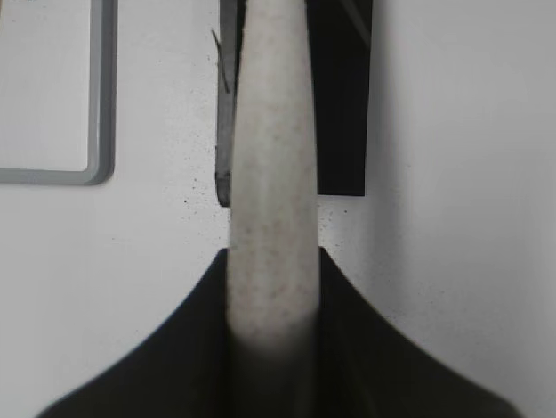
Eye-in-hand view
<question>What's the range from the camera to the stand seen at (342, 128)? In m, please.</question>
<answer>0.233</answer>
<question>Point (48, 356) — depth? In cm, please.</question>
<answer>26.9</answer>
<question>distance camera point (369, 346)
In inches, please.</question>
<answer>2.9</answer>
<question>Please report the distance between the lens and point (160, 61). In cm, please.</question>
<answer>24.5</answer>
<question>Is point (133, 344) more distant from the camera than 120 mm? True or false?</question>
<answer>True</answer>
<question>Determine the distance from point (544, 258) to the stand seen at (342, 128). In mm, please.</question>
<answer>125</answer>
